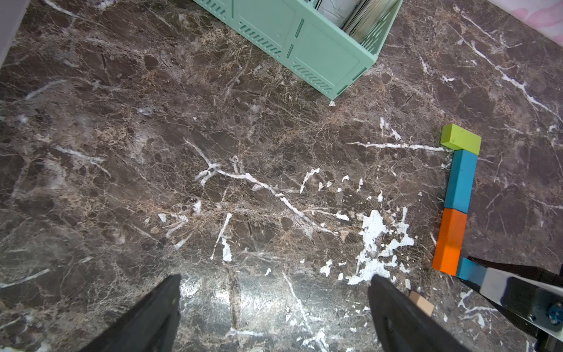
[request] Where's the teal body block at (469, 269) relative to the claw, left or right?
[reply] Right.
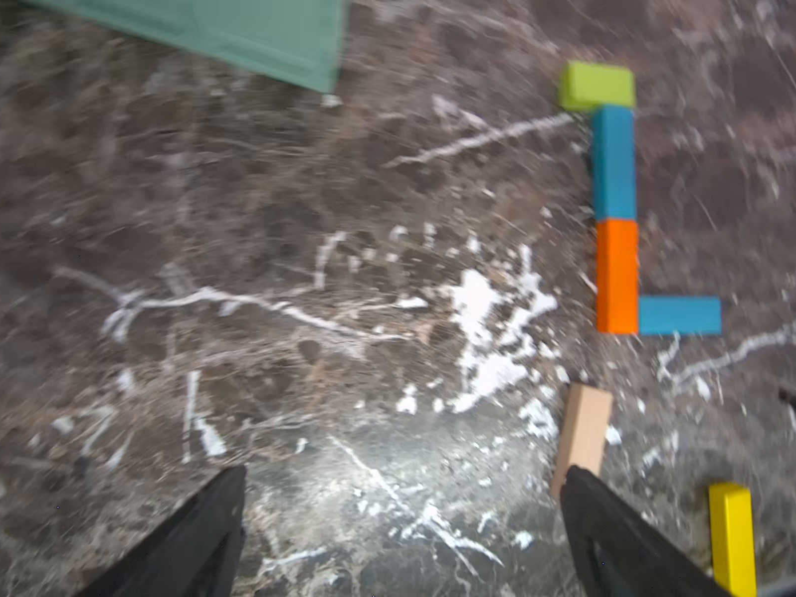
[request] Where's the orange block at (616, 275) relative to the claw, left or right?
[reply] Right.
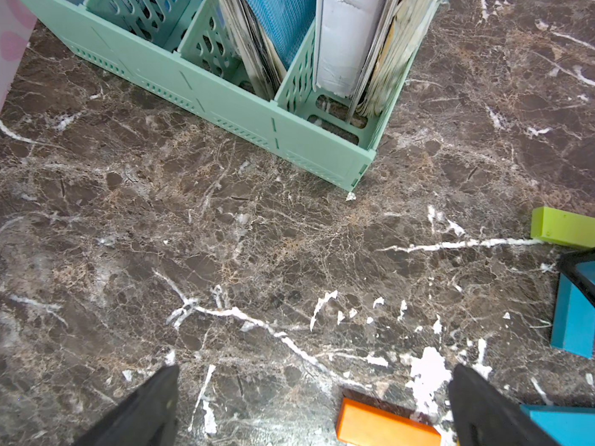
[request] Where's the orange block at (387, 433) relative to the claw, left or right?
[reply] Right.
